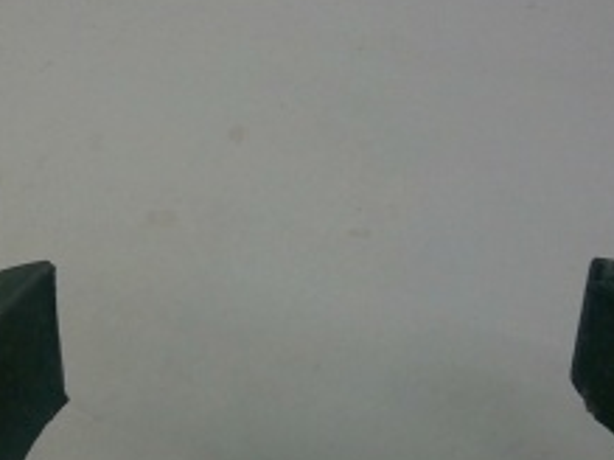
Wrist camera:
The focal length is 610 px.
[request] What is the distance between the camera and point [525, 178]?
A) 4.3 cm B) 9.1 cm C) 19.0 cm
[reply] C
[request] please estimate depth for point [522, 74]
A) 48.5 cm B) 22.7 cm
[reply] B
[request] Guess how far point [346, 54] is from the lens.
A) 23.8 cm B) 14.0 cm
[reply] A
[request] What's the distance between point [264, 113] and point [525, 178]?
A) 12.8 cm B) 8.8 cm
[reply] B
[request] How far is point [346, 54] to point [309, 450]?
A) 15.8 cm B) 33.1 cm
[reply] A
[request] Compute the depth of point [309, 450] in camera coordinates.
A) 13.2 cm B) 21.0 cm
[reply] A
